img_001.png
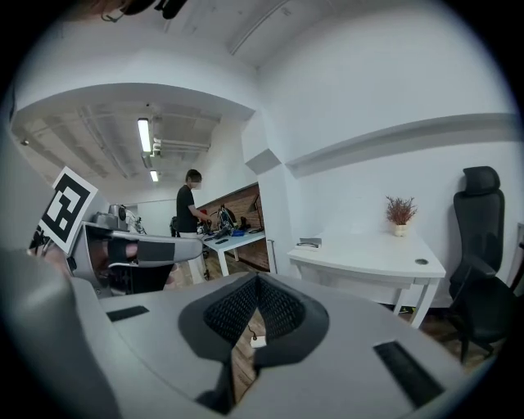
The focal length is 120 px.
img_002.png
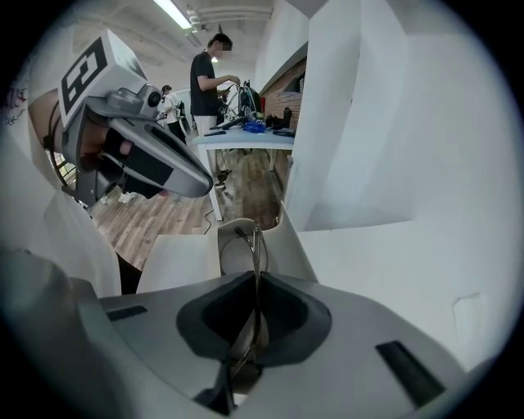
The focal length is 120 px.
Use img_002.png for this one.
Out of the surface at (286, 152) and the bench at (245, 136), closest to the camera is the bench at (245, 136).
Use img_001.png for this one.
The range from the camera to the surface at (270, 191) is 1.35m.
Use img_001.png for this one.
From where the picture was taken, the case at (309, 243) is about 0.78m away.
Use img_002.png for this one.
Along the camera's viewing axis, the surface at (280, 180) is 1.66m out.
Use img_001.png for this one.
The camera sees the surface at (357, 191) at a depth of 0.85m.
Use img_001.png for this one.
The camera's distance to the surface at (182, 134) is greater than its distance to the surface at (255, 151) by 1.19m.
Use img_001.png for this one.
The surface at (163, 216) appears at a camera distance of 4.47m.
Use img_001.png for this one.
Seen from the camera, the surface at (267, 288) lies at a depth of 0.09m.
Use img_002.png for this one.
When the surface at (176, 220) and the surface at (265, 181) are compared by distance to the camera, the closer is the surface at (176, 220).
